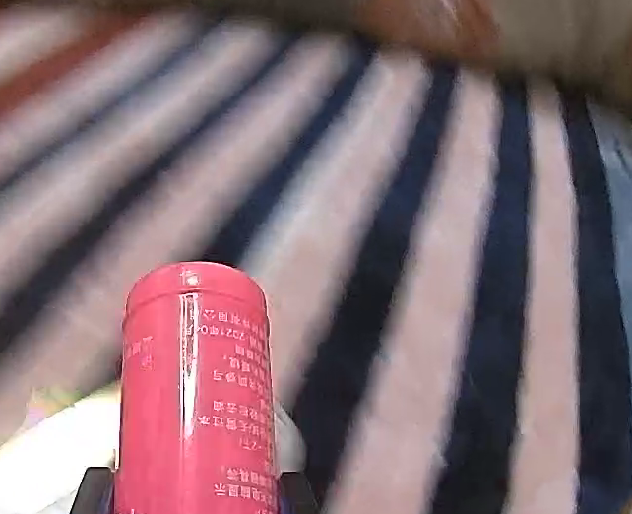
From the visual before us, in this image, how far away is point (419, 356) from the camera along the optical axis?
0.26 metres

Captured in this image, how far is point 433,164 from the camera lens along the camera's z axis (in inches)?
15.65

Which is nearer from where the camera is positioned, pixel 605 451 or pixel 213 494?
pixel 213 494

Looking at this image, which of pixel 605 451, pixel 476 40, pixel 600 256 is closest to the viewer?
pixel 605 451

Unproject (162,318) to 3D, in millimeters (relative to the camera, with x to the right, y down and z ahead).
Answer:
(-30, 12, 116)

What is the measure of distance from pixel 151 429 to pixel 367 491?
12.7cm

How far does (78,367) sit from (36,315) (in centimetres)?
3.6

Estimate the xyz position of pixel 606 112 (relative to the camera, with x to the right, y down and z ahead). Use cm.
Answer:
(29.4, -14.8, 54.5)

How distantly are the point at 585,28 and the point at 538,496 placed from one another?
1.379 feet

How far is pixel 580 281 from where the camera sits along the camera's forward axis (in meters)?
0.33

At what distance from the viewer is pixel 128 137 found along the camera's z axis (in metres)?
0.37

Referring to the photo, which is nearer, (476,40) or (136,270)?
(136,270)

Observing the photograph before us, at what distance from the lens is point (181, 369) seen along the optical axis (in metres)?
0.11

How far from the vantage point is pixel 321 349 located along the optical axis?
10.09 inches

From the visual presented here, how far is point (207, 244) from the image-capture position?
296 mm

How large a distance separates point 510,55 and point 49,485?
0.51 metres

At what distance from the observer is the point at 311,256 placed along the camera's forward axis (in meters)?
0.30

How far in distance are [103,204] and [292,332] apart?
128 mm

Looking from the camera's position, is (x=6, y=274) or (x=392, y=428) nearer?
(x=392, y=428)

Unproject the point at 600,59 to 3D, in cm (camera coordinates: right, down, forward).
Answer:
(27.3, -18.8, 50.5)

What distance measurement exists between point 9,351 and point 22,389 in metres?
0.02

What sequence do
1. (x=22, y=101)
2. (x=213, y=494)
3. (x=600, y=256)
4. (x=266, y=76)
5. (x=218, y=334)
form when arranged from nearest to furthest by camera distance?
(x=213, y=494), (x=218, y=334), (x=600, y=256), (x=22, y=101), (x=266, y=76)

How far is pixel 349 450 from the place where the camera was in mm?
220
